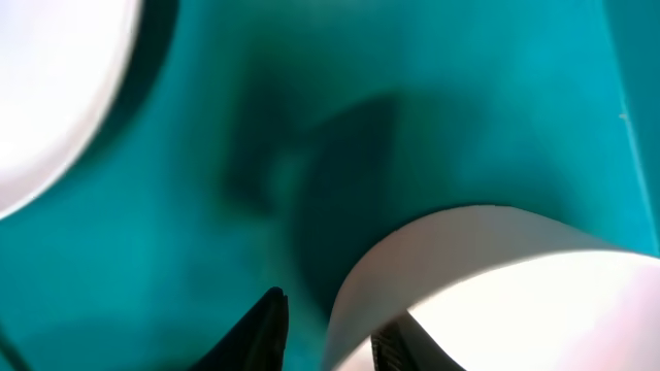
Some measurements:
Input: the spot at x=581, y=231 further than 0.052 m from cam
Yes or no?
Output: yes
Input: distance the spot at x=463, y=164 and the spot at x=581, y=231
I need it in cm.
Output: 6 cm
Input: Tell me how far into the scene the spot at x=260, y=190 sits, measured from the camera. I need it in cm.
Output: 11 cm
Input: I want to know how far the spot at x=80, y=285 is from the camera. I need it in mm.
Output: 125 mm
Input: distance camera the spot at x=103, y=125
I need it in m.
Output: 0.10 m
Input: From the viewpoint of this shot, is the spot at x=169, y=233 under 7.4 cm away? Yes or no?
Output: no
